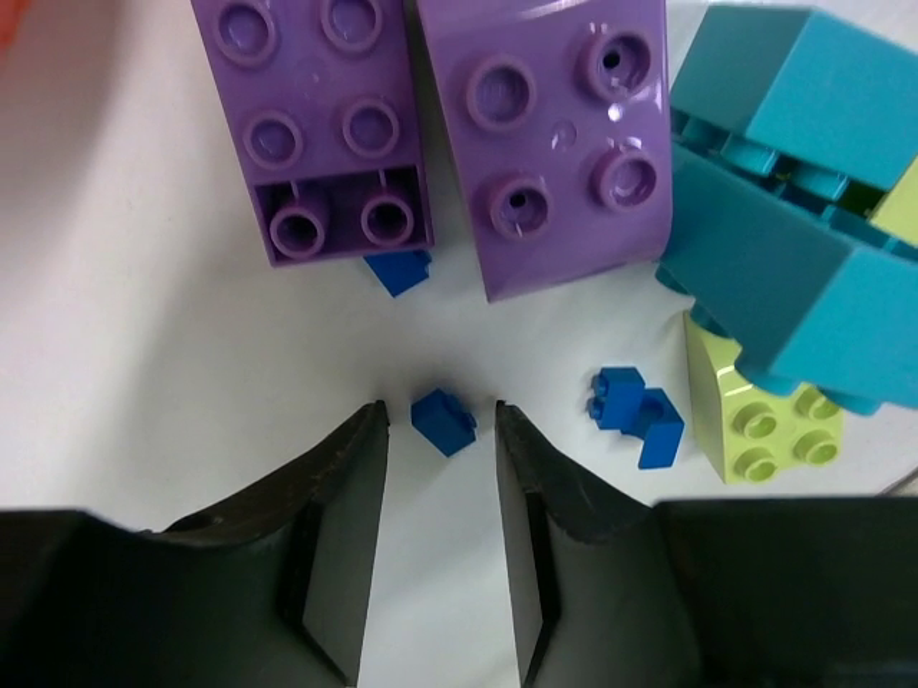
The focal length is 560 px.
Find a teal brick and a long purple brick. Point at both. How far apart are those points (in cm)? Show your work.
Teal brick: at (814, 294), depth: about 7.0 cm
Long purple brick: at (310, 72), depth: about 8.8 cm
Offset in the image plane: about 7.7 cm
Depth offset = 8.8 - 7.0 = 1.8 cm
Straight-line distance = sqrt(offset in the image plane^2 + depth offset^2) = sqrt(7.7^2 + 1.8^2) = 7.9 cm
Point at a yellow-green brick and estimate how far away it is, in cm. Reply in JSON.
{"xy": [753, 433], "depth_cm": 14.0}
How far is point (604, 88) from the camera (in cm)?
7.5
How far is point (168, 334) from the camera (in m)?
0.13
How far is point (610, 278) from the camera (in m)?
0.14
